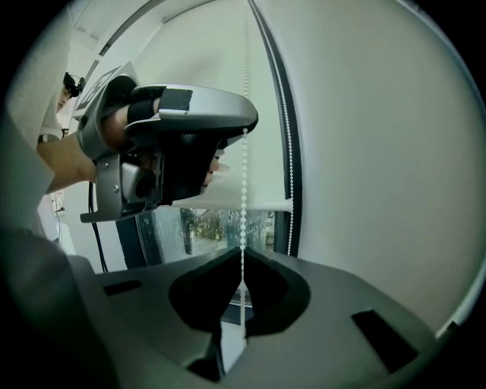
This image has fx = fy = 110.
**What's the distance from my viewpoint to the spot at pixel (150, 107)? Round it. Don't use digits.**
Seven centimetres

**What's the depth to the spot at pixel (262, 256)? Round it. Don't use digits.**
Seven centimetres

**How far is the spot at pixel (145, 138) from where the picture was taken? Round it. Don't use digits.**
Nine centimetres

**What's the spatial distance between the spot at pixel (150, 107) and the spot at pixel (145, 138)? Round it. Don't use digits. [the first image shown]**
Three centimetres

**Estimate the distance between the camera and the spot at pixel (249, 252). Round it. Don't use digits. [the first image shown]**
Eight centimetres

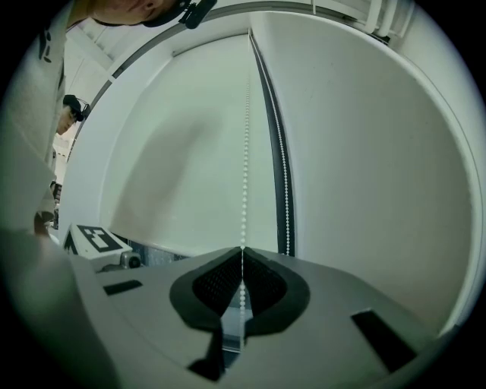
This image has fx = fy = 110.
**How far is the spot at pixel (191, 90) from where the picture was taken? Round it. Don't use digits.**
Thirty-one centimetres

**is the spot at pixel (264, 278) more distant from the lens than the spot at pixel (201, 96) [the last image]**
No

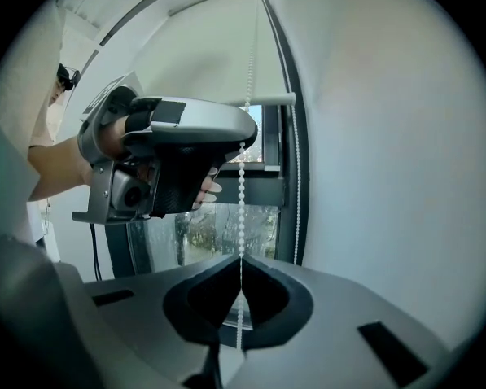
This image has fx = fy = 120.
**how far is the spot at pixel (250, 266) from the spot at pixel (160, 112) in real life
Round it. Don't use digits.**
Fourteen centimetres

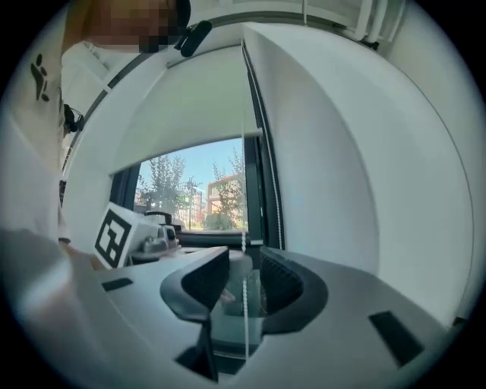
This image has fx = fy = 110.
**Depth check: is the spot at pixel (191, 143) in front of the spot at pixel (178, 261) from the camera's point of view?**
No

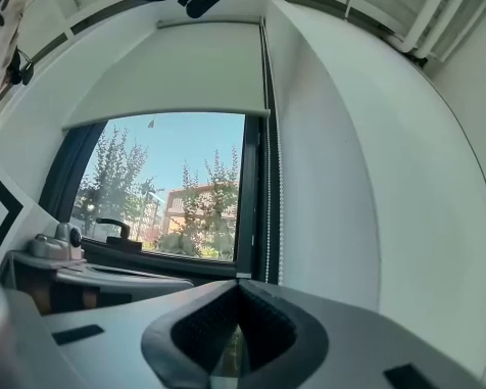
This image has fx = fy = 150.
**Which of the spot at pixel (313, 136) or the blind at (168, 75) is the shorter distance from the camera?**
The spot at pixel (313, 136)

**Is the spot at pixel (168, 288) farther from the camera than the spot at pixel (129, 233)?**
No

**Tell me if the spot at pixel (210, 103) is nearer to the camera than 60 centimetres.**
Yes

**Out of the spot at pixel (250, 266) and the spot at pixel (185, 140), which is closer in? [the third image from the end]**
The spot at pixel (250, 266)

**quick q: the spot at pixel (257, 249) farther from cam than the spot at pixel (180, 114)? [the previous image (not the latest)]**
No

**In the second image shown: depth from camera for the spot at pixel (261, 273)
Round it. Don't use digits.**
Eight centimetres

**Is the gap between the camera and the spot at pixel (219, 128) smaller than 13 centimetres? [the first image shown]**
Yes

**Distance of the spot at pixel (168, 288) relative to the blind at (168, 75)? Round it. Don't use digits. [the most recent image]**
Sixty-three centimetres

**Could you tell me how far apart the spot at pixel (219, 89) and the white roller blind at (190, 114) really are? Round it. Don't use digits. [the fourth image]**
Sixteen centimetres

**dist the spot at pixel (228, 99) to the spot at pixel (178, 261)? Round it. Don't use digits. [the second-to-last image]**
Forty-six centimetres

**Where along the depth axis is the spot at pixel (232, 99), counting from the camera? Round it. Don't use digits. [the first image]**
Nine centimetres

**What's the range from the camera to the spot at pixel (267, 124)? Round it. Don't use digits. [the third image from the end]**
Twenty-five centimetres

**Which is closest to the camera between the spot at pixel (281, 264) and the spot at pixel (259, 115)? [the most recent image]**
The spot at pixel (281, 264)

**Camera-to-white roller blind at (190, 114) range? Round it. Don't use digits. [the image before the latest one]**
Thirty-five centimetres

